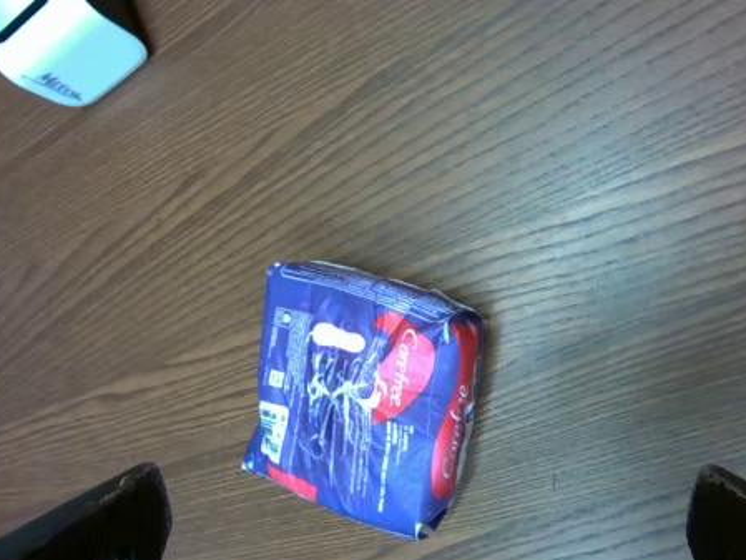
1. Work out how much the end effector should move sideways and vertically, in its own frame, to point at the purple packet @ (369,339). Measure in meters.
Left: 0.030 m, then down: 0.063 m.
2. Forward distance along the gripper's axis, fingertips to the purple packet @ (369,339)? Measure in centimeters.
Around 16.9 cm.
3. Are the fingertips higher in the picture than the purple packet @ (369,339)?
No.
